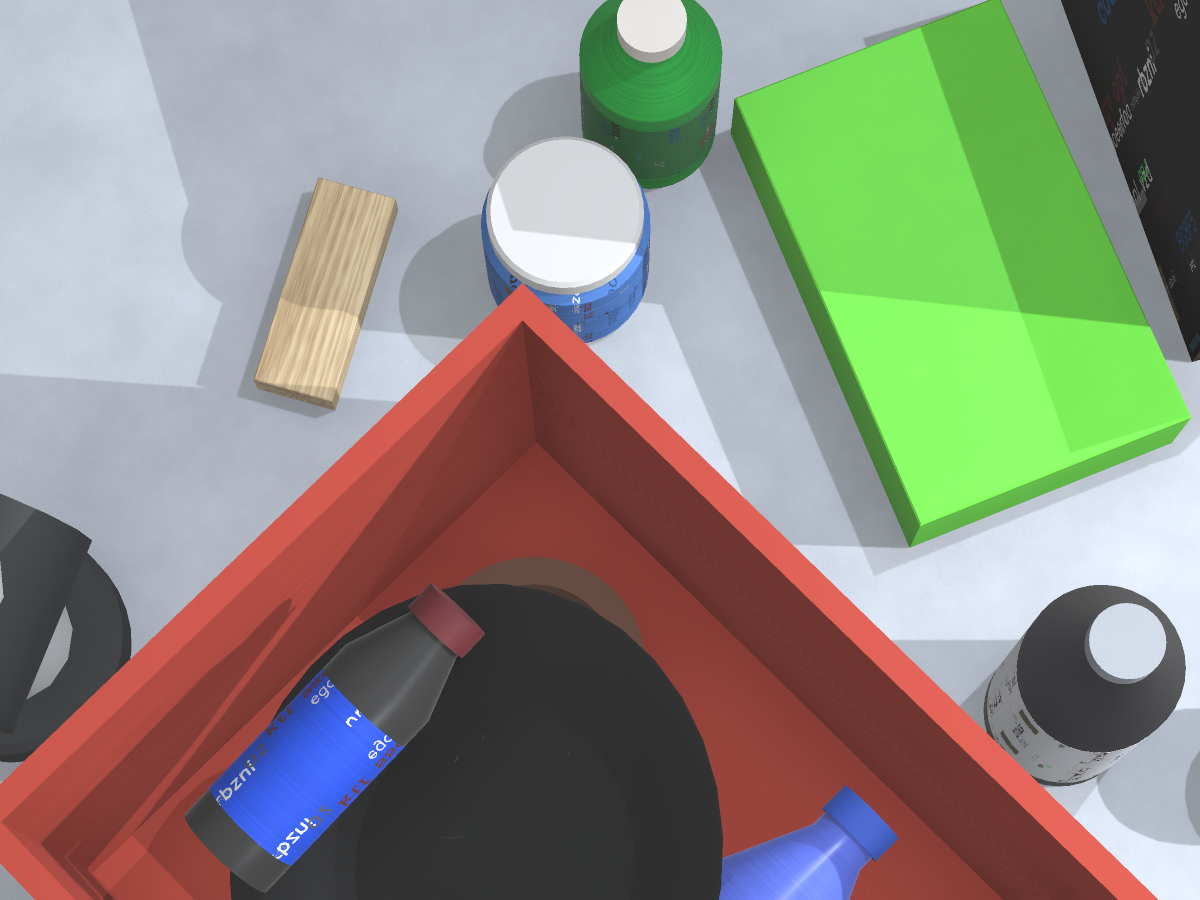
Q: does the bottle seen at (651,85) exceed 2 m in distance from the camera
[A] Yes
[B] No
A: B
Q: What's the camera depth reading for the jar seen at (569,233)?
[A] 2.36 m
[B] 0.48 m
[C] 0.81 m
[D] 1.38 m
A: D
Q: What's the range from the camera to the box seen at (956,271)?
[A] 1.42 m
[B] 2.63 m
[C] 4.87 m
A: A
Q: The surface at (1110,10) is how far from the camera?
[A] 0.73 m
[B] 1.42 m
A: B
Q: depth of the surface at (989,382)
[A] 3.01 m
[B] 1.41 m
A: B
